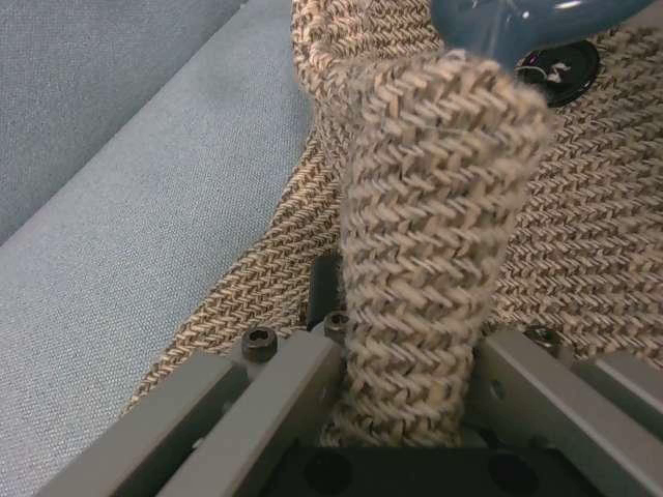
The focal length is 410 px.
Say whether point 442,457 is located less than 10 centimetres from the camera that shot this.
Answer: Yep
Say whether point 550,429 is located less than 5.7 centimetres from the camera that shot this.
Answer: Nope
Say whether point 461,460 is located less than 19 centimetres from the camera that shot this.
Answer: Yep
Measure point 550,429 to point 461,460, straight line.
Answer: 1.0 inches
